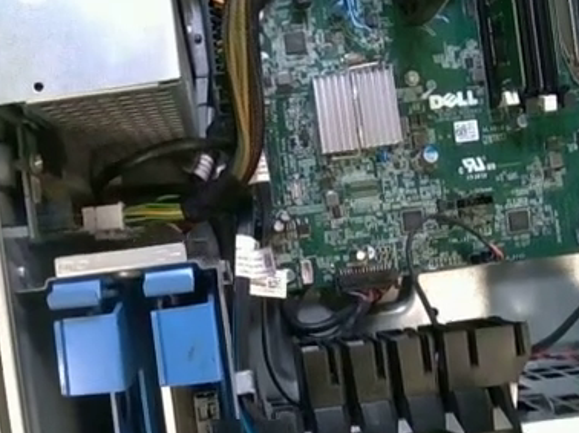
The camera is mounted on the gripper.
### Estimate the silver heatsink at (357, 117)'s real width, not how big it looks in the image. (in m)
0.044

